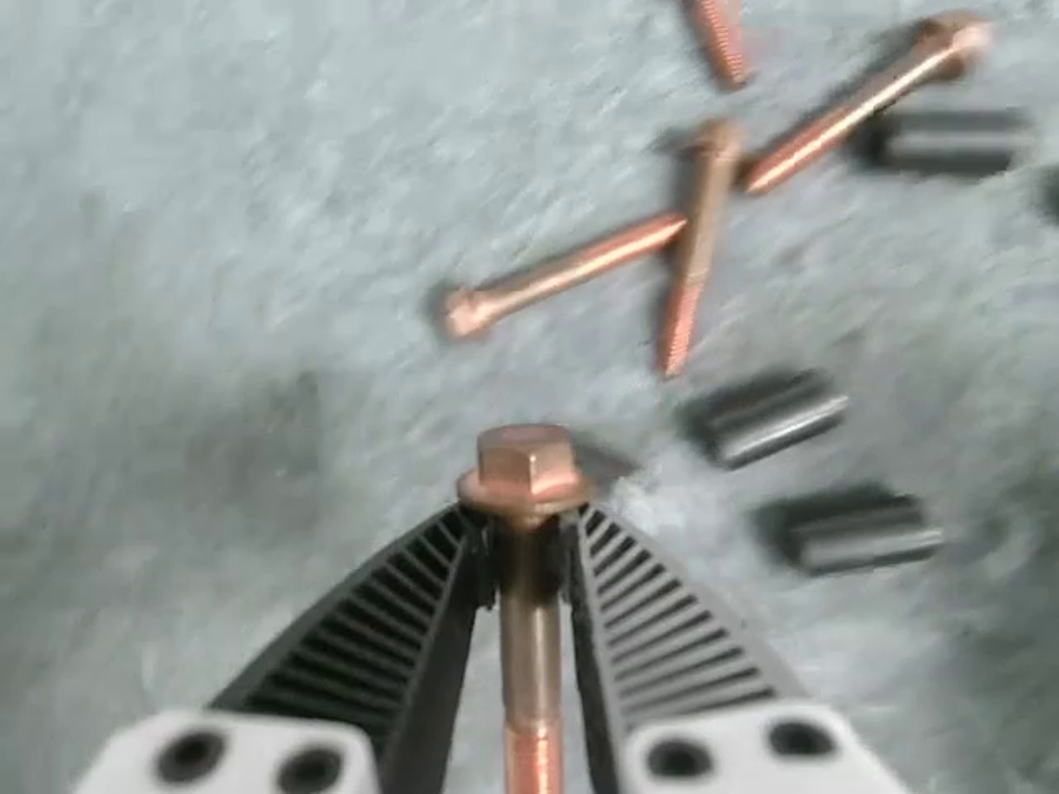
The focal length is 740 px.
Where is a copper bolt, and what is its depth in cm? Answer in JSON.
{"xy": [718, 139], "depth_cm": 21.5}
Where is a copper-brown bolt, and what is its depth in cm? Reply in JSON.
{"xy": [527, 480], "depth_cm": 12.0}
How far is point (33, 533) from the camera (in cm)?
23.4
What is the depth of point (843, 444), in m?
0.213
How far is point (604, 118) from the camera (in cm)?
22.9
